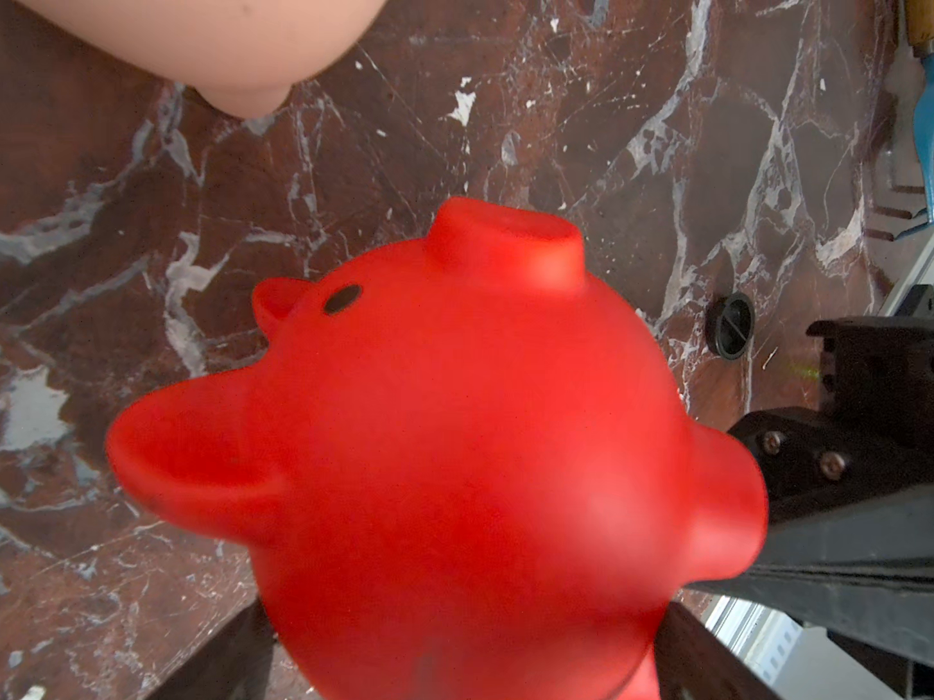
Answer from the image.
> Using screen coordinates where y increases downward, is the dy needed to move a cursor from the black round disc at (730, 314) to the red piggy bank negative or positive?
positive
> Sorting items by how far they are from the camera, closest first, does the black round disc come after the red piggy bank?
yes
> Which is safer from a crop that removes the top part of the photo, the red piggy bank or the black round disc?
the red piggy bank
> A point further along the ray from the red piggy bank past the black round disc lies on which side of the black round disc, left or right?
right
> For which would a laser rangefinder at the camera measure a longer light flight time: the black round disc or the red piggy bank?
the black round disc
> Asked to hand over the right-hand one of the two as seen in the picture, which would you give, the black round disc or the red piggy bank?
the black round disc
